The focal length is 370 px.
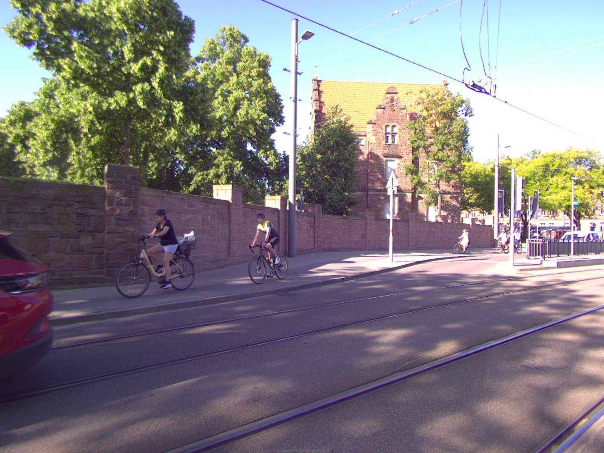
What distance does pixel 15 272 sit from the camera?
3121mm

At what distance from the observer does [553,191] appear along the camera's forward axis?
48267 millimetres

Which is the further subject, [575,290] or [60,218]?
[575,290]

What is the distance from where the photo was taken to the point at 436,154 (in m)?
39.7

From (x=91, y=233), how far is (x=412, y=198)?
40326 millimetres

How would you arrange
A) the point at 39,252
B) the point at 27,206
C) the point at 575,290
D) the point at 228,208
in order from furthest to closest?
1. the point at 228,208
2. the point at 575,290
3. the point at 27,206
4. the point at 39,252

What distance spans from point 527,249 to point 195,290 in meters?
17.3

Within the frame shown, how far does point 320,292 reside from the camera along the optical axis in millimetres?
9034

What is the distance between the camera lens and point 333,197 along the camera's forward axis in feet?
82.0

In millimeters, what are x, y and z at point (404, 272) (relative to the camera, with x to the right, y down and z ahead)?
(3635, 1562, 13215)

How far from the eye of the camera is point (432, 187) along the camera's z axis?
44.7 m

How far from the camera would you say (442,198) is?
40.0m

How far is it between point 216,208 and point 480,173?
58.7m

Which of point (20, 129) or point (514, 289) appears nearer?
point (514, 289)

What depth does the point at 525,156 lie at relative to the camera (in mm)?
57557

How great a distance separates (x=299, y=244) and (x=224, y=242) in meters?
7.09

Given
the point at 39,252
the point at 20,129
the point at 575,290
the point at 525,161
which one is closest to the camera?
the point at 39,252

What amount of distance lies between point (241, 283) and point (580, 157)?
57.8 meters

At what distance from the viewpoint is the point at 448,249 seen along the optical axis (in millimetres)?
26848

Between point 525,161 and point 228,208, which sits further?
point 525,161

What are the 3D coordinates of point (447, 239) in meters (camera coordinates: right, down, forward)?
(12.33, 1.07, 31.67)

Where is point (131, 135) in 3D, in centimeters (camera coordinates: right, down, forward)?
(-915, -467, 1981)

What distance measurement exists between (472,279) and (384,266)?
3430 mm
